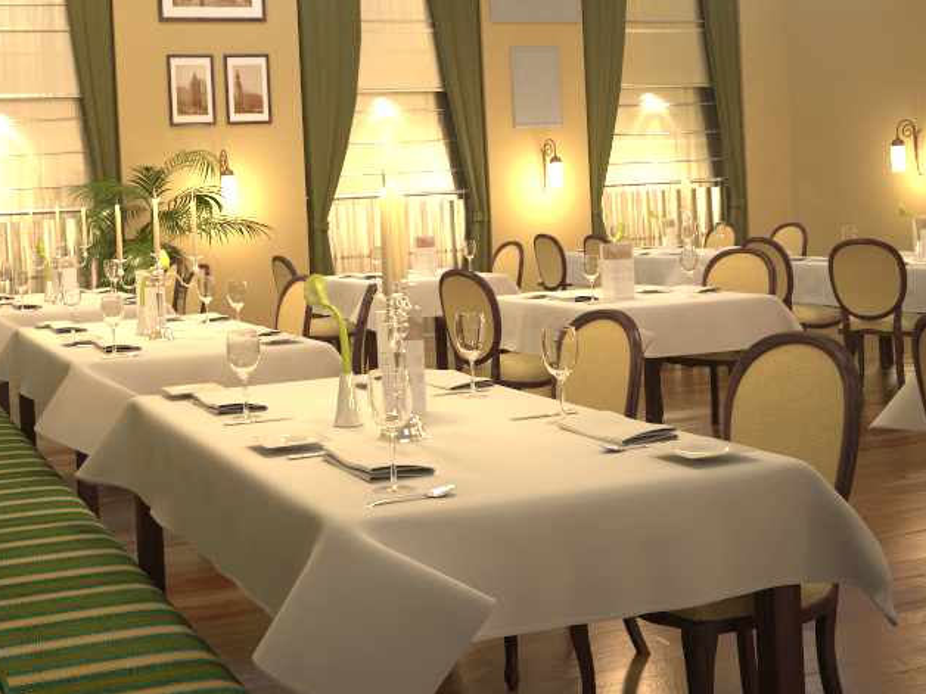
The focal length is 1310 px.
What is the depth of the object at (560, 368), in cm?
312.2
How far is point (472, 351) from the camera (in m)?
3.543
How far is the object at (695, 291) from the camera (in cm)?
672.6
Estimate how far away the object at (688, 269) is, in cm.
638.5
